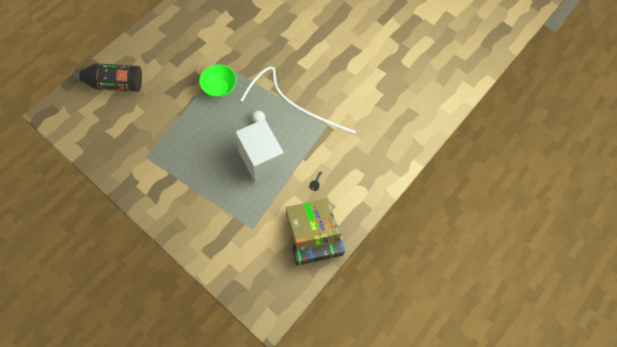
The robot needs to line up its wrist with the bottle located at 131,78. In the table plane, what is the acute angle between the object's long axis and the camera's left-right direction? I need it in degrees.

3

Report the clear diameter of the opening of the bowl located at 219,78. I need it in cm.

8.0

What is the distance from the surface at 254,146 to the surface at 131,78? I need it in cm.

33.3

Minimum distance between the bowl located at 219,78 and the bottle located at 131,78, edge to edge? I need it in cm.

14.0

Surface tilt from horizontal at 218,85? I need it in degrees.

1

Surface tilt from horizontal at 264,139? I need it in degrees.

0

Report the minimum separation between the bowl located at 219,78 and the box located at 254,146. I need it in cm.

12.1

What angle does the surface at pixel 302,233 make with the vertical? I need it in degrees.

63

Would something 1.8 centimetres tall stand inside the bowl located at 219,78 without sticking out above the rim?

Yes

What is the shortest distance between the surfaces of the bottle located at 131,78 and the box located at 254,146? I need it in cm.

26.7

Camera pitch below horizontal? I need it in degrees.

67

